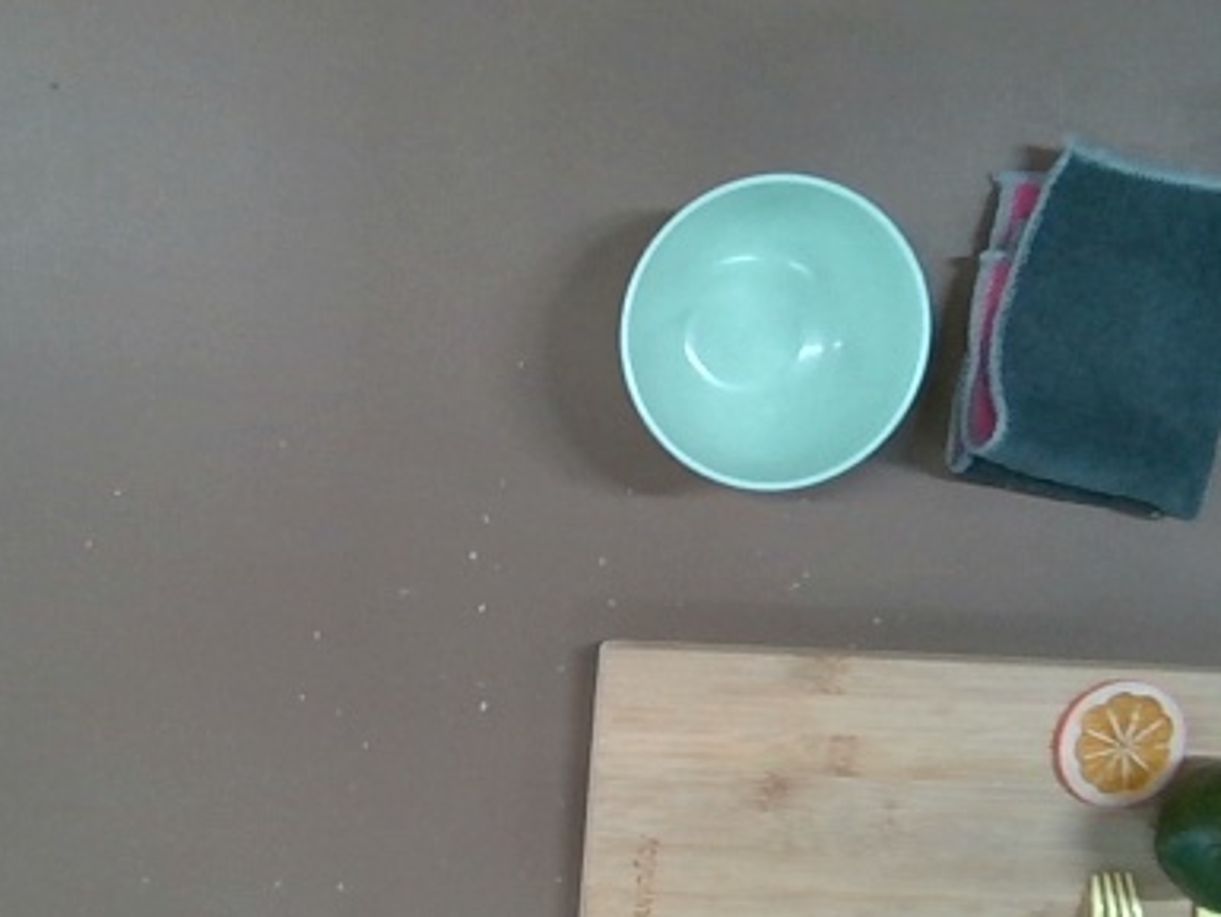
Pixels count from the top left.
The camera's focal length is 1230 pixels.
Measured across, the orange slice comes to 56 millimeters.
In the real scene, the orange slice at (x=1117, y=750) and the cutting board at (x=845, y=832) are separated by 124 millimeters, point to point.
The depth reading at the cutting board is 549 millimeters.
